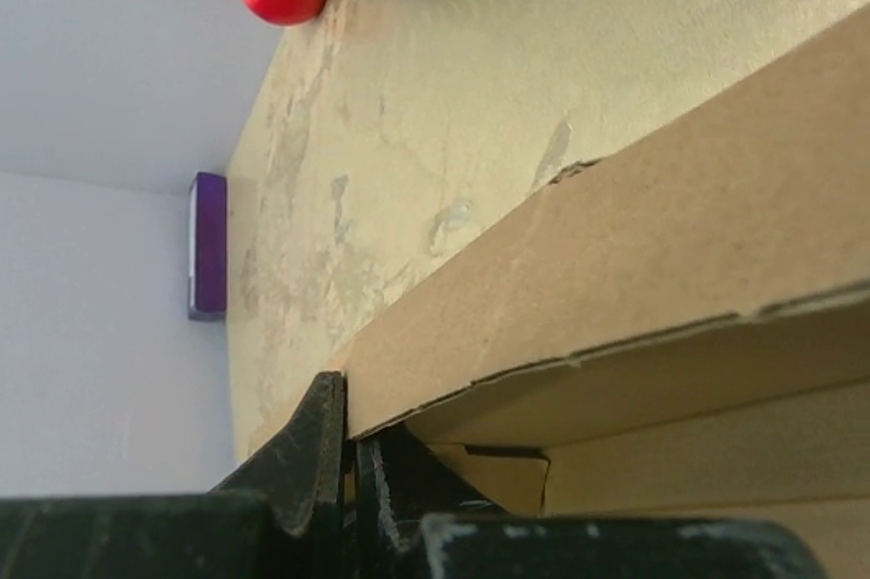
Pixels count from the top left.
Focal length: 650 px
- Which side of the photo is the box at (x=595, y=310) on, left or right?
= right
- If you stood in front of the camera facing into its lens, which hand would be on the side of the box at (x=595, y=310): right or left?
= left
